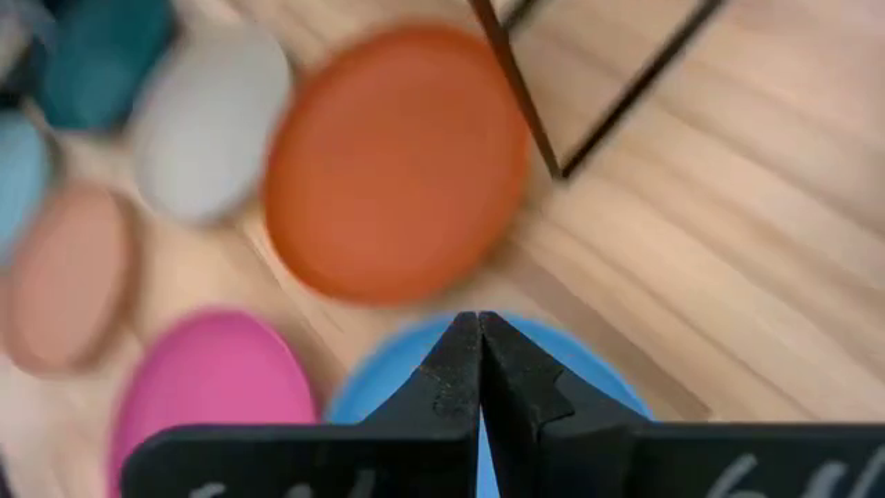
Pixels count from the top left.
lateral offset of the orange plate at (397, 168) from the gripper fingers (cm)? Left: 4.2 cm.
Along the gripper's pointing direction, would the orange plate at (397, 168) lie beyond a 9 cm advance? Yes.
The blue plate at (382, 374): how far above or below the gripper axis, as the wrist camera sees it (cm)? Down: 10.0 cm.
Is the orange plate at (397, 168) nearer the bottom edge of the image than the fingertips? No.
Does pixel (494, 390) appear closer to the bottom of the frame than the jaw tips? Yes.
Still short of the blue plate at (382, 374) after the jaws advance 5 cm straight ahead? Yes.
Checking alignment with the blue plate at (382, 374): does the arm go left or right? Left.
